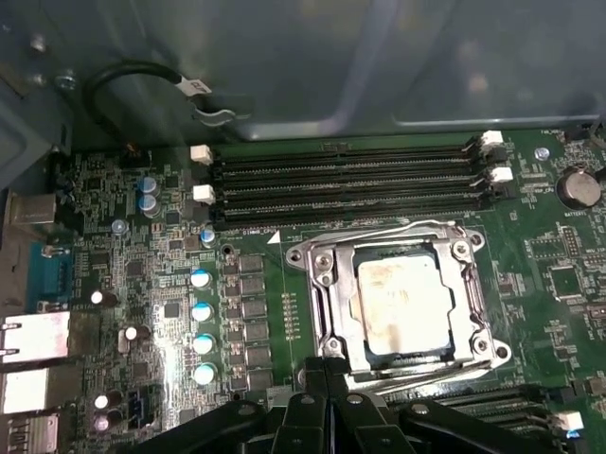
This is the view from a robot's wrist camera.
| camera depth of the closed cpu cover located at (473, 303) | 0.179 m. |
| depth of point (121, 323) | 0.166 m. |
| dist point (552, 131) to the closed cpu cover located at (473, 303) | 0.118 m. |
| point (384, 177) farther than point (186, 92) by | 0.040 m. |
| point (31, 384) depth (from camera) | 0.132 m. |
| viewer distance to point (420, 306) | 0.173 m. |
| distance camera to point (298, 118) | 0.188 m. |
